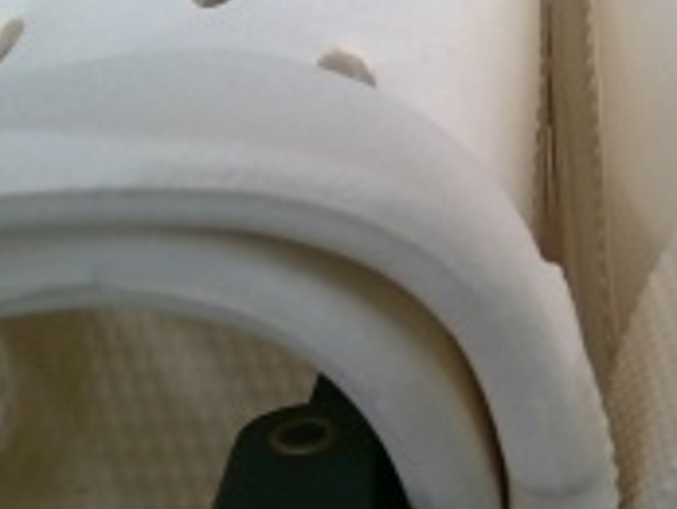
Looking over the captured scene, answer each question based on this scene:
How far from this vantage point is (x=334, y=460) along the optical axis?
0.074m

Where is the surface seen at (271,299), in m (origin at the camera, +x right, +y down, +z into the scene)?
(-0.005, 0.004, 0.068)

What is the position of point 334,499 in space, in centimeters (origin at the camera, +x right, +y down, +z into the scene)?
(0.0, 2.0, 6.9)

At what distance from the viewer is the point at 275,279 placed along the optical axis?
0.068 meters

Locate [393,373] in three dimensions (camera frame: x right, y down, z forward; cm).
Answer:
(0.5, 1.0, 7.0)

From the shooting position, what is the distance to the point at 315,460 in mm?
74

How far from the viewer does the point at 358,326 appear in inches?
2.70

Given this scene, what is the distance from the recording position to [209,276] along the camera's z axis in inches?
2.69

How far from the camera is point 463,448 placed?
7.1cm

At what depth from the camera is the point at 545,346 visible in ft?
0.214

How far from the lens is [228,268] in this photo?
0.223 ft

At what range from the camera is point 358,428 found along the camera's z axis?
0.078m
